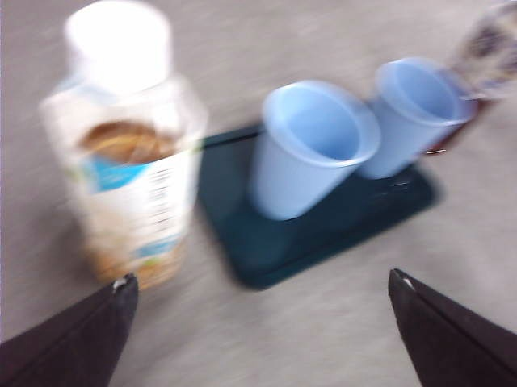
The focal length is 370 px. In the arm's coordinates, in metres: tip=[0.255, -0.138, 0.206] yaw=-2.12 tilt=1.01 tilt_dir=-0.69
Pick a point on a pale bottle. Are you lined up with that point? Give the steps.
Pale bottle: at (129, 161)
Spot straight below the gripper: (211, 383)
Offset right in the image: about -0.056 m
Offset up in the image: about 0.053 m
Image right, in the arm's axes = (cos(yaw), sin(yaw)) = (cos(-2.12), sin(-2.12)) = (-0.522, -0.853)
Image up, in the arm's axes = (-sin(yaw), cos(yaw)) = (0.853, -0.522)
Move = offset right * image right + offset up * image up = -0.056 * (-0.522, -0.853) + 0.053 * (0.853, -0.522) = (0.074, 0.020) m
New position = tip + move = (0.255, -0.138) + (0.074, 0.020) = (0.329, -0.118) m
Distance to move = sqrt(0.074^2 + 0.020^2) = 0.077 m
Lined up (within 0.02 m)? 0.077 >= 0.02, so no
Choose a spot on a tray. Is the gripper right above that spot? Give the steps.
Tray: at (307, 235)
Spot straight below the gripper: (211, 383)
Offset right in the image: about 0.081 m
Offset up in the image: about 0.129 m
Image right, in the arm's axes = (cos(yaw), sin(yaw)) = (cos(-2.12), sin(-2.12)) = (-0.522, -0.853)
Image up, in the arm's axes = (-sin(yaw), cos(yaw)) = (0.853, -0.522)
Move = offset right * image right + offset up * image up = 0.081 * (-0.522, -0.853) + 0.129 * (0.853, -0.522) = (0.068, -0.136) m
New position = tip + move = (0.255, -0.138) + (0.068, -0.136) = (0.323, -0.274) m
Distance to move = sqrt(0.068^2 + (-0.136)^2) = 0.152 m
Lined up (within 0.02 m)? 0.152 >= 0.02, so no
